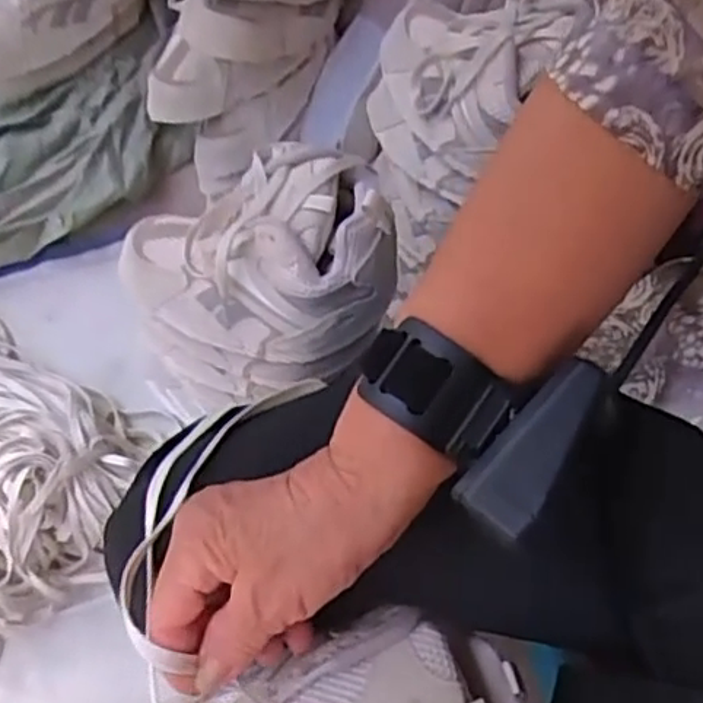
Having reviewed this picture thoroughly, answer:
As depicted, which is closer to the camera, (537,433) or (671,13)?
(671,13)

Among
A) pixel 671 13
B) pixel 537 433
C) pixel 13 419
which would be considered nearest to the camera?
pixel 671 13

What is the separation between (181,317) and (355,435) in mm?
319

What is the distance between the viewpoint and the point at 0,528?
72.9cm

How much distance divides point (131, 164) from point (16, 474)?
0.35 metres

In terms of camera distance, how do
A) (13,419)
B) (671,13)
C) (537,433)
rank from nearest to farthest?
1. (671,13)
2. (537,433)
3. (13,419)

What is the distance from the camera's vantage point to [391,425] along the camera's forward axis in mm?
294

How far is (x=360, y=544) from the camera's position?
30.5 centimetres

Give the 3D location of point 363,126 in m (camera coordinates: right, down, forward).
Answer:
(0.013, -0.201, 0.754)

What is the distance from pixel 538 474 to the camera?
27.8 cm

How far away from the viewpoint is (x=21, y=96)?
969 mm

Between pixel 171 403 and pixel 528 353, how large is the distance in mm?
572

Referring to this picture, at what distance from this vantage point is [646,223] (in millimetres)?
296

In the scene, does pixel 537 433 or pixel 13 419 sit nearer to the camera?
pixel 537 433

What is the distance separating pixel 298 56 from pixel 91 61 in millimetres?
308

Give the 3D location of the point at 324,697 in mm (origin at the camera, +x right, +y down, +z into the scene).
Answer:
(-11, 151, 351)

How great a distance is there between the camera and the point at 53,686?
0.76m

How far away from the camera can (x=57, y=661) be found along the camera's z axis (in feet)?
2.49

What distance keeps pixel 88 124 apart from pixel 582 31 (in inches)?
30.92

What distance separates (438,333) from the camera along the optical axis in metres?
0.30

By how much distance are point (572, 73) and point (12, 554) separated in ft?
2.08

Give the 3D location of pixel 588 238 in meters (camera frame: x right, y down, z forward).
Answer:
(0.086, -0.040, 0.292)
